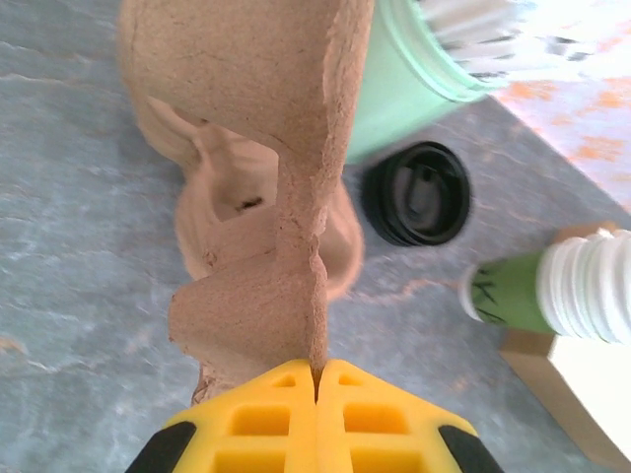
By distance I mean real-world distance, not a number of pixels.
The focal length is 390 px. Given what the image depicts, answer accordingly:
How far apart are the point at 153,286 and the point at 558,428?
1.552ft

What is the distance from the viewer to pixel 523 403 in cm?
42.6

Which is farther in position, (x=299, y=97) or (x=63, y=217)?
(x=63, y=217)

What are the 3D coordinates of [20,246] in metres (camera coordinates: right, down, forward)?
(-0.184, 0.006, 0.243)

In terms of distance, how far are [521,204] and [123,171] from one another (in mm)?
439

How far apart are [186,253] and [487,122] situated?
39.8 centimetres

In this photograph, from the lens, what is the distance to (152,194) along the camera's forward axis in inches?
11.15

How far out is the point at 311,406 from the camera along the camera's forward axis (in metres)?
0.069

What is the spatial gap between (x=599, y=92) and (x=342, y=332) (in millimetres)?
401

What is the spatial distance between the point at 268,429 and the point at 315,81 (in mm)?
66

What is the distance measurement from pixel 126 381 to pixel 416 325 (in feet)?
0.834

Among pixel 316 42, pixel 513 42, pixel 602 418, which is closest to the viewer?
pixel 316 42

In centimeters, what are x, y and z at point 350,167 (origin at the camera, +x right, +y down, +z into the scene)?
(3.7, -6.6, 36.4)

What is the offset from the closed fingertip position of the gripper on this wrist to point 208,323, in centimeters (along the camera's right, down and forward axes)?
(-2.9, -1.2, 1.0)

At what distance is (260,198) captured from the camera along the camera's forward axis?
0.861 ft

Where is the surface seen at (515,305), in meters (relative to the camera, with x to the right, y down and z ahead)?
(0.182, 0.061, 0.342)

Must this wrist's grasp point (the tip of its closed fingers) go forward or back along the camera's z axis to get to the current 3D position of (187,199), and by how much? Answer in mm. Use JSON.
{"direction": "forward", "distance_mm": 127}

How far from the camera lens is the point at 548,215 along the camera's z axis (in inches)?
19.53

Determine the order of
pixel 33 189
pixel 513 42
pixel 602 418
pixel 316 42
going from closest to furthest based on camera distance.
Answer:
1. pixel 316 42
2. pixel 513 42
3. pixel 33 189
4. pixel 602 418

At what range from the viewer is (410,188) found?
0.339 meters

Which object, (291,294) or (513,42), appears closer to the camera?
(291,294)

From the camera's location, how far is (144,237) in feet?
0.907

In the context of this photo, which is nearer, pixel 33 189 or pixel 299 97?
pixel 299 97

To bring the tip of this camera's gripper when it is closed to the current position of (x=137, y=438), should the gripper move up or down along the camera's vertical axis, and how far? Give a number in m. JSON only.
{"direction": "down", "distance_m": 0.100}

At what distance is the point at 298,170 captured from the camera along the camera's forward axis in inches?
3.27

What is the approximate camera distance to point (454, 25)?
196 millimetres

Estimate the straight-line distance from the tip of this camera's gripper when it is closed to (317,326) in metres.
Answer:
0.017
